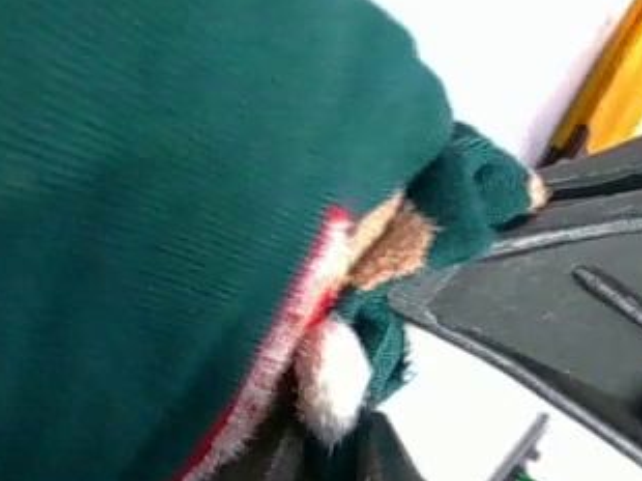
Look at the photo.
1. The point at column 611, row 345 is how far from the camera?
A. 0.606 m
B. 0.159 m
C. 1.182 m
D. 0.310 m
B
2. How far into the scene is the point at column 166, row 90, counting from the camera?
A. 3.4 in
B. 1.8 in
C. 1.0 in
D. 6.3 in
A
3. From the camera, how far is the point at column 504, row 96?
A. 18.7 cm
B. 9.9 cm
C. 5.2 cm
A
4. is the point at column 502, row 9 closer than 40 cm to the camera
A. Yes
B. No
A
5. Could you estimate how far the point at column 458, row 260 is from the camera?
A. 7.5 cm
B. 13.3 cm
B
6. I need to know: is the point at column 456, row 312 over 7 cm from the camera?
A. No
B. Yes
B
